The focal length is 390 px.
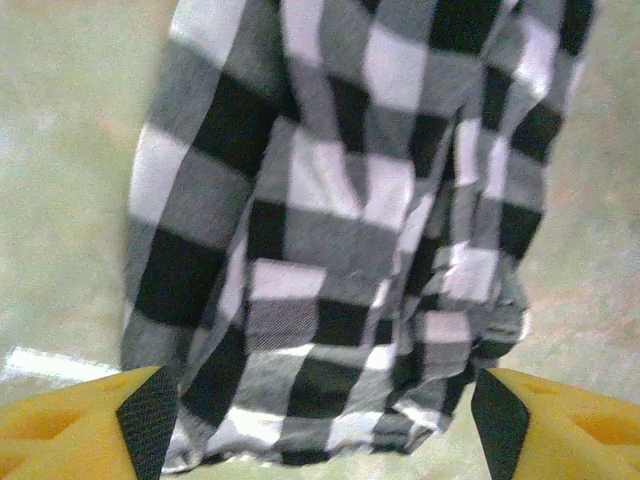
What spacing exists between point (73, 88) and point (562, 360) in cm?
45.4

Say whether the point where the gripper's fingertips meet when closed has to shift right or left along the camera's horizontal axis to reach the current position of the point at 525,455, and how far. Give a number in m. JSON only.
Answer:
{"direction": "right", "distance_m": 0.038}

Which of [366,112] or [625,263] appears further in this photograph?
[625,263]

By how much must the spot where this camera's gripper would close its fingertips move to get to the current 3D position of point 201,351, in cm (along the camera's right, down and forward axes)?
(-5.5, 2.1, 8.3)

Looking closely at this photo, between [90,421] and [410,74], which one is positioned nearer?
[90,421]

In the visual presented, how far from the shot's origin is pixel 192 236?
179mm

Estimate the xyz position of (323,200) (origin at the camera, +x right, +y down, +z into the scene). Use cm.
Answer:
(0.2, -1.9, 19.2)

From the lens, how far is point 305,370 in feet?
0.750

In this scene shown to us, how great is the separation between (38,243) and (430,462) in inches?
12.44

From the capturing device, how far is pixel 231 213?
0.189 metres

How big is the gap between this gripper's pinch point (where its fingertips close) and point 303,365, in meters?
0.139

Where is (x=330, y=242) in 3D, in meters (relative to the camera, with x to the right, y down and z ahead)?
(0.005, 0.001, 0.203)

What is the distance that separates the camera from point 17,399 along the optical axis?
17.0 centimetres

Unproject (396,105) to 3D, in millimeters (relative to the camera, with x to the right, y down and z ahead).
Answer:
(43, -75, 220)

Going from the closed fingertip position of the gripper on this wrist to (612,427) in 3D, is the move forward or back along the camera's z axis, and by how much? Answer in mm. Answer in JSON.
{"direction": "back", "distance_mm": 26}

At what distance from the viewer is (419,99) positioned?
22.5 cm

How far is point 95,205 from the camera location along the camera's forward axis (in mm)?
170

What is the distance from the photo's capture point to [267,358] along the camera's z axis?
21.9cm

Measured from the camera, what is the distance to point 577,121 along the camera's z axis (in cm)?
33.0

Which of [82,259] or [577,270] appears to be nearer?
[82,259]

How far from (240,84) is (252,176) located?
43mm

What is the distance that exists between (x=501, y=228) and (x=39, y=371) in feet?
0.938

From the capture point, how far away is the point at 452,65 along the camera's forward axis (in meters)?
0.227

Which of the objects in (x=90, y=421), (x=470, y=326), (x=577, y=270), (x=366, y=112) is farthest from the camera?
(x=577, y=270)

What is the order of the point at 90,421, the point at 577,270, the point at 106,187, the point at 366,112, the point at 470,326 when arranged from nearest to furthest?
the point at 90,421, the point at 106,187, the point at 366,112, the point at 470,326, the point at 577,270

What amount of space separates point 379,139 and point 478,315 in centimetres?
15.1

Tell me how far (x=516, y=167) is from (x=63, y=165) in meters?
0.277
